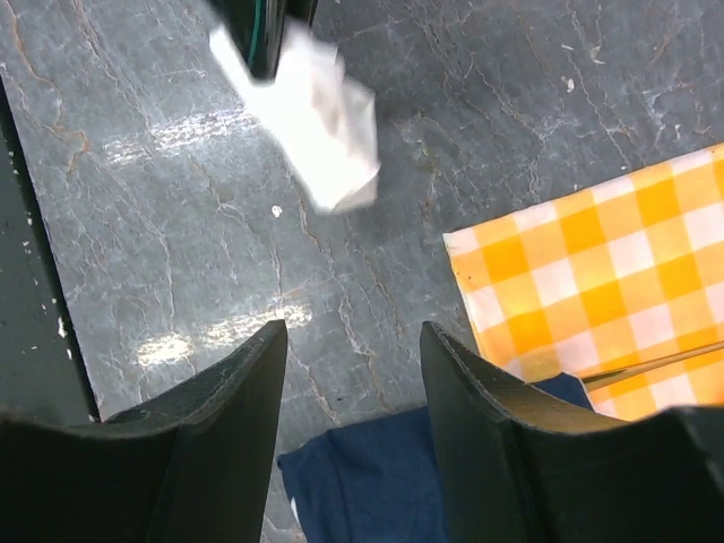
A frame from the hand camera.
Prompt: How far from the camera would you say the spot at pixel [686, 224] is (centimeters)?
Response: 28.1

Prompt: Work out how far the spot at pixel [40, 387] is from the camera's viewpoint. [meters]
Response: 0.291

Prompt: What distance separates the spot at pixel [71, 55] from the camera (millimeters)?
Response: 275

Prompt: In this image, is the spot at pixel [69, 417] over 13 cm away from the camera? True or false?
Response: True

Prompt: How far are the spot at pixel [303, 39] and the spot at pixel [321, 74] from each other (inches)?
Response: 0.7

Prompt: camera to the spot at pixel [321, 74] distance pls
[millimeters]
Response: 197

